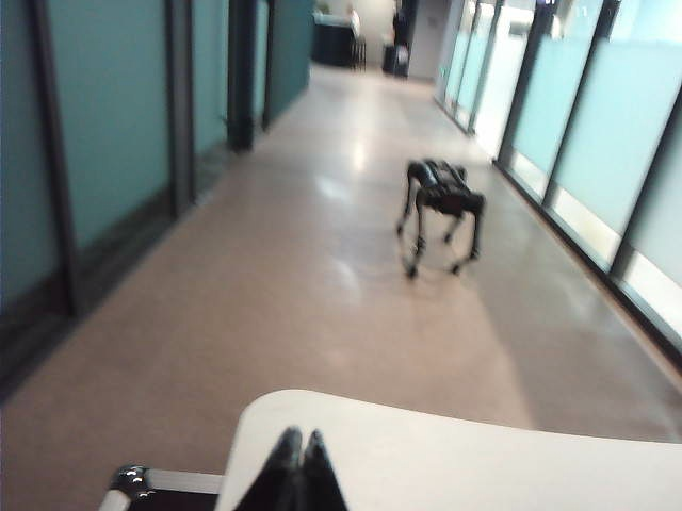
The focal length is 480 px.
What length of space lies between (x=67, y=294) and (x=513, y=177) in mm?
3126

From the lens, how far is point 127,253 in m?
1.930

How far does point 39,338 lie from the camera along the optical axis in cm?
144.8

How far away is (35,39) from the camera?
3.912 feet

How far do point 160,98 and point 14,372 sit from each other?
3.808ft

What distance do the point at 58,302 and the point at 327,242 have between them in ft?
4.074

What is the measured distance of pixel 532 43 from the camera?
353.6 centimetres

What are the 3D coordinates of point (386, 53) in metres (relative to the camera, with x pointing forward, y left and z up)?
(6.492, -0.485, 2.720)

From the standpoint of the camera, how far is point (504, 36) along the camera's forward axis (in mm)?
4305

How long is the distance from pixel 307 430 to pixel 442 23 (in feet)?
22.441

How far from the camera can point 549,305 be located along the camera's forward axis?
7.069ft

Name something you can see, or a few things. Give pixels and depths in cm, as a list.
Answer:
- metal-edged case [140, 484]: 60.5 cm
- robot dog [442, 203]: 204.6 cm

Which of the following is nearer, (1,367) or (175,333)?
(1,367)

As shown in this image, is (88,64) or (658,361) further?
(658,361)

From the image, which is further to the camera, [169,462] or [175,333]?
[175,333]

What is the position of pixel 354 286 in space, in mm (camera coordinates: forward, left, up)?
(2078, -18, -130)

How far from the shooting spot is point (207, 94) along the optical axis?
2.593 metres

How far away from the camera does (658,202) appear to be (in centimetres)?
205.6
